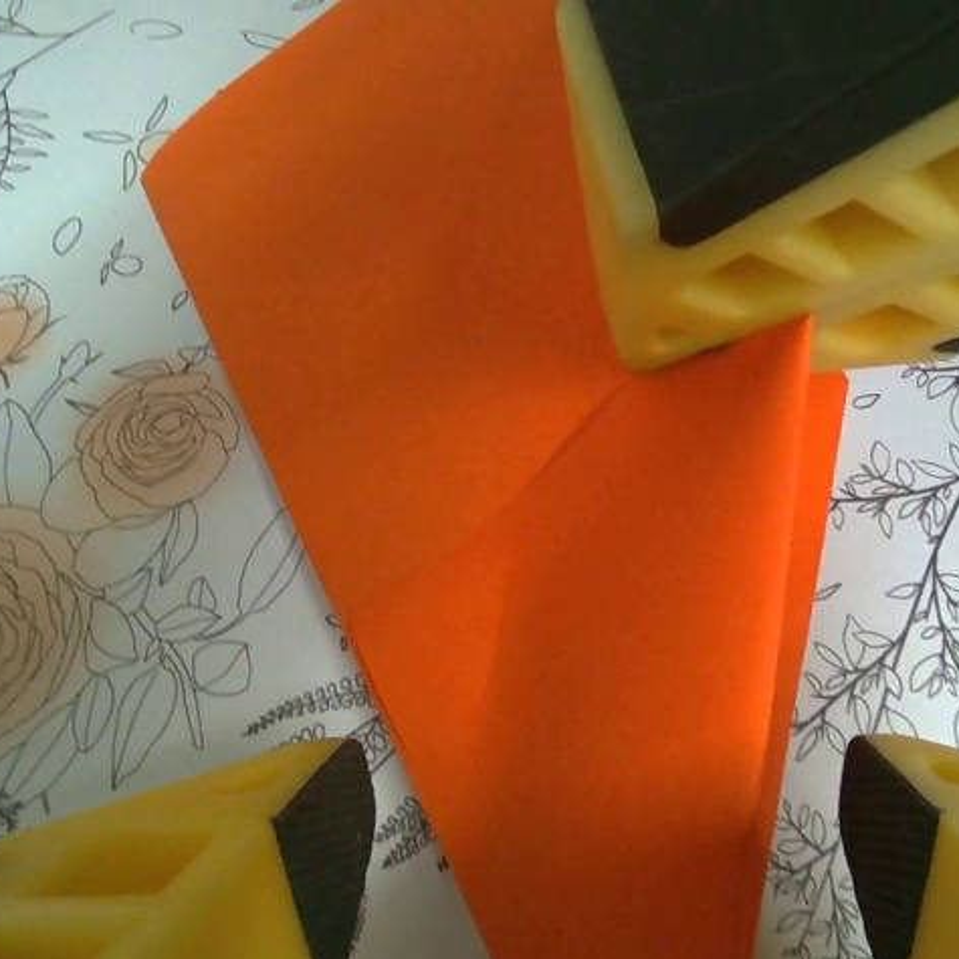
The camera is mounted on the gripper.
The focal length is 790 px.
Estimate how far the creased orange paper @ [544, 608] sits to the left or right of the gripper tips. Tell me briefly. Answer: 0.3 inches left.
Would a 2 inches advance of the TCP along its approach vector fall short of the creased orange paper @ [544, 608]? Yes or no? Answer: no
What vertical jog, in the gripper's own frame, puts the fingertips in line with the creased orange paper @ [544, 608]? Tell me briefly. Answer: It's 0.2 inches up.
